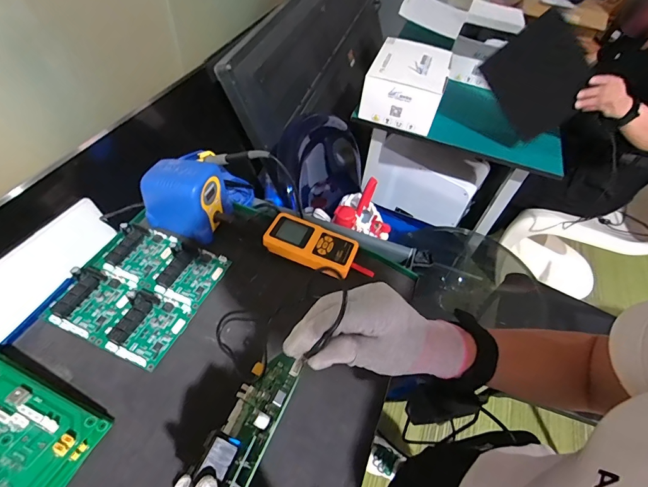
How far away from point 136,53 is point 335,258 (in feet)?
4.414

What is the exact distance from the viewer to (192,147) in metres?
1.441

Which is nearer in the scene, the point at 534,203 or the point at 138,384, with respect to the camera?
the point at 138,384

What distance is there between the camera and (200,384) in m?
0.442

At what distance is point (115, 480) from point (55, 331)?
0.205m

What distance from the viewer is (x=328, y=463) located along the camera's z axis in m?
0.400

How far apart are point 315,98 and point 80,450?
4.151 ft

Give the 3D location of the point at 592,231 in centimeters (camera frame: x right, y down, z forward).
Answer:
(87.5, -4.0, 117.5)

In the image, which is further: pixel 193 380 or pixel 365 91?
pixel 365 91

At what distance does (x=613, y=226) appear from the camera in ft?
4.007

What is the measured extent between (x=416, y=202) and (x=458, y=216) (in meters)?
0.156

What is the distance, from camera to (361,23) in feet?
4.995

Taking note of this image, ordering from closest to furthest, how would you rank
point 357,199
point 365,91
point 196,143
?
point 365,91 → point 357,199 → point 196,143

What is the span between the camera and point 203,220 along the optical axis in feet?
1.817

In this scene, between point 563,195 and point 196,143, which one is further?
point 196,143

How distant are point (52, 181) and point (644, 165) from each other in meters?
1.772

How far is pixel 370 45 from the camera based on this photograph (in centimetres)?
158.5

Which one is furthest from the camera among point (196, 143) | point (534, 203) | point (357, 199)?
point (196, 143)

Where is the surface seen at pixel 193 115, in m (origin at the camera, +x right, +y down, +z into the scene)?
(-0.498, -0.491, 1.381)

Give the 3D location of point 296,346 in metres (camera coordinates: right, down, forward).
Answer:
(-0.020, 0.073, 0.257)

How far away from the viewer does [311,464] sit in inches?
15.70

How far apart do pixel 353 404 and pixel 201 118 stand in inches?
50.25

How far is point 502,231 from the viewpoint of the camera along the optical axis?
4.644ft
